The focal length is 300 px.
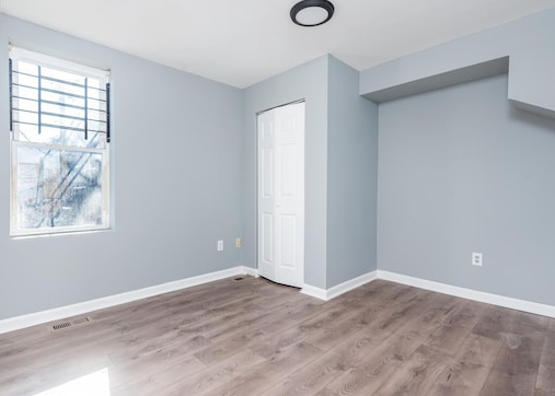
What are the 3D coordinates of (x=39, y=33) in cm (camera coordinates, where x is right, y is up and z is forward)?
(-197, 136, 226)

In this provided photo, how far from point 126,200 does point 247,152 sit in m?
1.67

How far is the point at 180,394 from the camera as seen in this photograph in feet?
5.15

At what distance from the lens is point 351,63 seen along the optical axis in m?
3.28

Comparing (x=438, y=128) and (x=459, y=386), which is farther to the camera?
(x=438, y=128)

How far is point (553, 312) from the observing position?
9.03 ft

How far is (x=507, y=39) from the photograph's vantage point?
257cm

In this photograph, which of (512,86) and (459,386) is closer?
(459,386)

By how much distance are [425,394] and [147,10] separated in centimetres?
311

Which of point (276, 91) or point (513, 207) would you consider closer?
point (513, 207)

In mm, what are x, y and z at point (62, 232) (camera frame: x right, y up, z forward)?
(-1918, -307, 2471)

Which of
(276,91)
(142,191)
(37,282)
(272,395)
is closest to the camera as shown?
(272,395)

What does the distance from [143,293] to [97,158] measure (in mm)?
1435

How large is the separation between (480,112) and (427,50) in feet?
2.67

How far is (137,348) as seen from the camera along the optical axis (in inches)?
78.8

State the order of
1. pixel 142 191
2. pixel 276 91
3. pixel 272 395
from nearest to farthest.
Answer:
pixel 272 395
pixel 142 191
pixel 276 91

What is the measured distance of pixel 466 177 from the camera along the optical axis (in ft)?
10.5

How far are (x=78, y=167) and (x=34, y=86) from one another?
0.74 metres

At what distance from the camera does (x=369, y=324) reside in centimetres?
253

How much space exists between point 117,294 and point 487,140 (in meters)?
3.91

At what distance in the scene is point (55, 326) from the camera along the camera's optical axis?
2.25m

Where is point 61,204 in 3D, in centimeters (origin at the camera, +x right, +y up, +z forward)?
(-195, -5, 249)

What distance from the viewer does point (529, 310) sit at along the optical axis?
285cm
